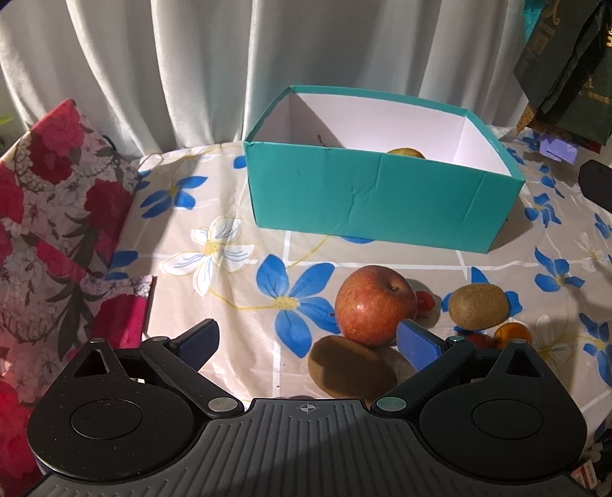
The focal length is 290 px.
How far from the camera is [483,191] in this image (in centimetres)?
23.8

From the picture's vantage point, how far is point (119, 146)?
0.436m

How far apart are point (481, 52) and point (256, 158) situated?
52.8 cm

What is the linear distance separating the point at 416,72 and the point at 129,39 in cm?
52.3

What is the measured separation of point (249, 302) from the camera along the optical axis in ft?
0.855

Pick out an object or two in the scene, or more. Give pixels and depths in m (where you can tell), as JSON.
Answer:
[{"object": "red apple", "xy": [375, 303], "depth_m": 0.197}, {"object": "teal box", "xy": [382, 195], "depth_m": 0.265}, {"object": "small orange fruit", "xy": [513, 332], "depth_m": 0.194}, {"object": "red floral cushion", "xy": [50, 213]}]

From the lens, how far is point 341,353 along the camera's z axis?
0.195 meters

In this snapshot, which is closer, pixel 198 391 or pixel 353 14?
pixel 198 391

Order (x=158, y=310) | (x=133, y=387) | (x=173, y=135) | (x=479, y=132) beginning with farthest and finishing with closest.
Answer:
1. (x=173, y=135)
2. (x=479, y=132)
3. (x=158, y=310)
4. (x=133, y=387)

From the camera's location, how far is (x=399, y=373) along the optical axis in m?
0.215

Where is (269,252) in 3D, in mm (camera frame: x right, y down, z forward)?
(-39, 0, 304)

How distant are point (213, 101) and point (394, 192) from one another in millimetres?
338

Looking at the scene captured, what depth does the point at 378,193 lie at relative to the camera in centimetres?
26.5

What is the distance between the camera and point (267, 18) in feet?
1.026

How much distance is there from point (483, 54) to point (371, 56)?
0.828 ft

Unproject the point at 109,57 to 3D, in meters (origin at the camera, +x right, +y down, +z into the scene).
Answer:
(-0.305, -0.302, 0.288)

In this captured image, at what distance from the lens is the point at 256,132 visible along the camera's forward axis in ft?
0.923

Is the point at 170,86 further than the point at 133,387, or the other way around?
the point at 170,86
